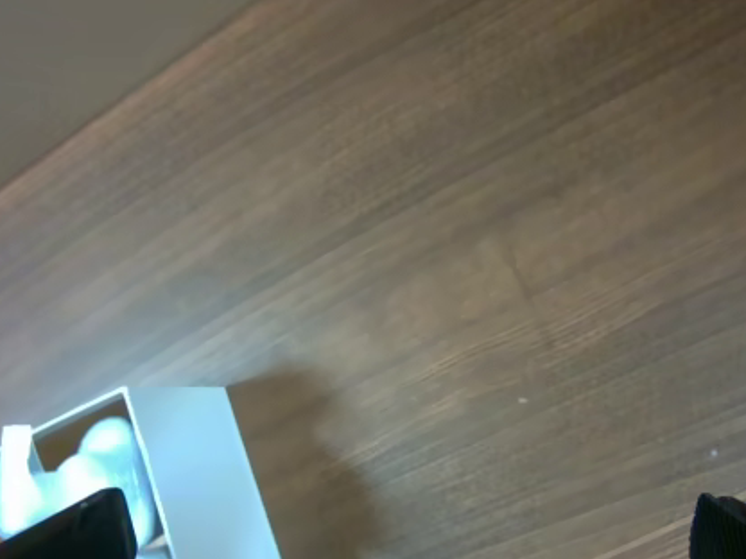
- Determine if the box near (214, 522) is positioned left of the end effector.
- Yes
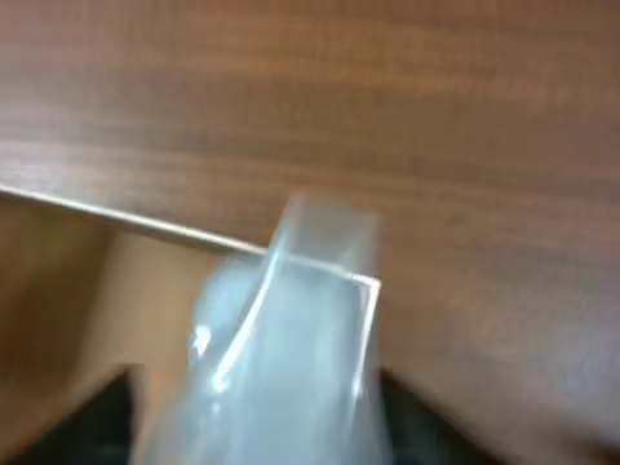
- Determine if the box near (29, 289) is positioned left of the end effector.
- Yes
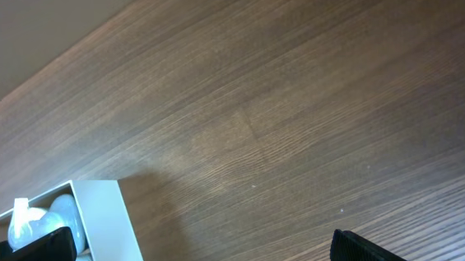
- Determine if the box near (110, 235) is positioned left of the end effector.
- Yes
